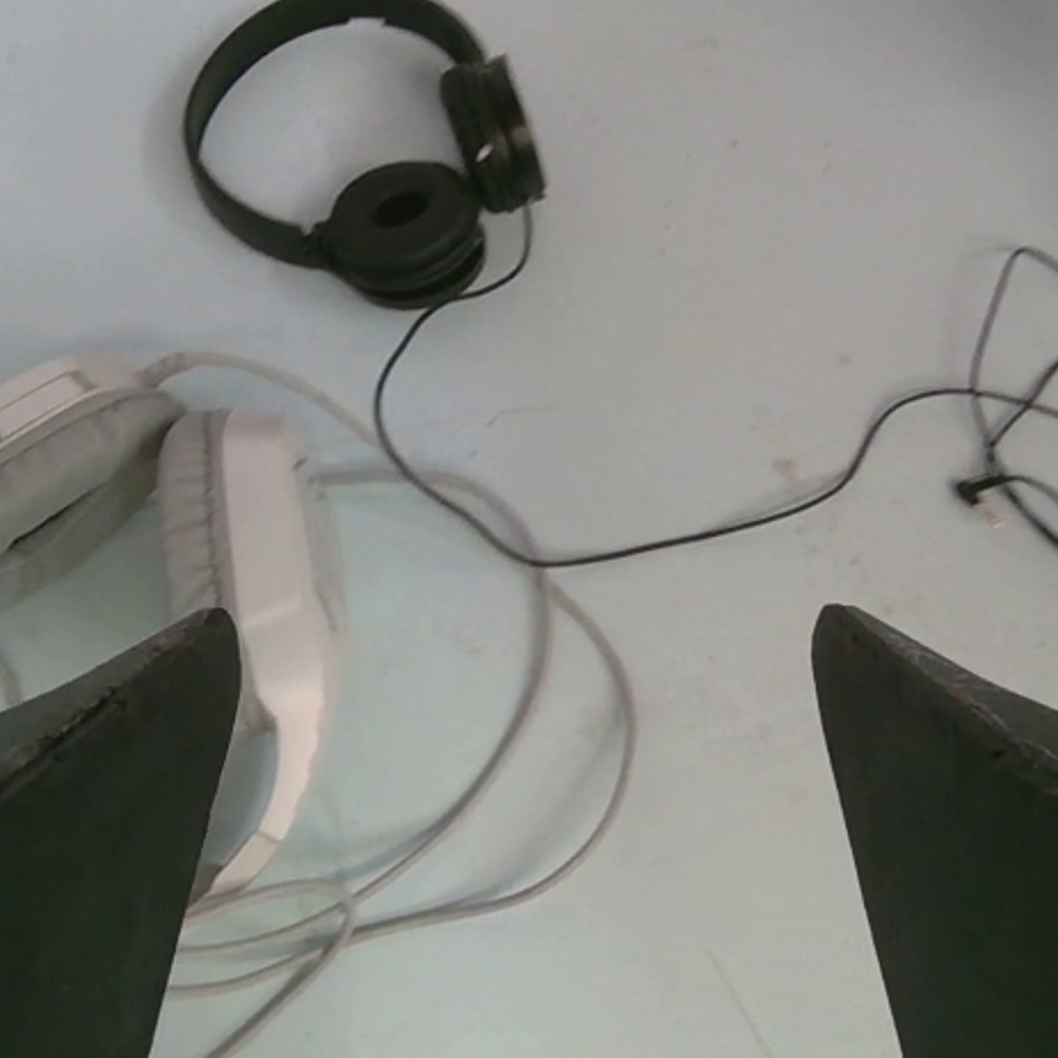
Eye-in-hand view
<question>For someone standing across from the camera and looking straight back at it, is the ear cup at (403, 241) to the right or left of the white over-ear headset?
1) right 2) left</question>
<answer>2</answer>
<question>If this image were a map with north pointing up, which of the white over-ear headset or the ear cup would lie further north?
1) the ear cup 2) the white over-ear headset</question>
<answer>1</answer>
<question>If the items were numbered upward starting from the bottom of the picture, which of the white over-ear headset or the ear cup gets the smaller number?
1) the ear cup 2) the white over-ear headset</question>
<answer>2</answer>
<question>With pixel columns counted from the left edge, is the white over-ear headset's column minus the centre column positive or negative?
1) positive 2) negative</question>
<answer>2</answer>
